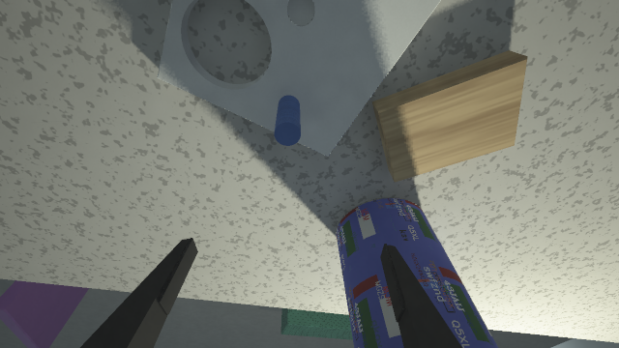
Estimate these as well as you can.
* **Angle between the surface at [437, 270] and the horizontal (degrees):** 90°
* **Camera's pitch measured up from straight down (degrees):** 38°
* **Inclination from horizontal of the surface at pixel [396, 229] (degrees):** 90°
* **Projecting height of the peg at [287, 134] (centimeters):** 3.2 cm
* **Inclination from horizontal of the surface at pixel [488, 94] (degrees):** 0°
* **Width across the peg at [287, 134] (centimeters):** 1.2 cm
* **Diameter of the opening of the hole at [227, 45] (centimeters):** 4.1 cm
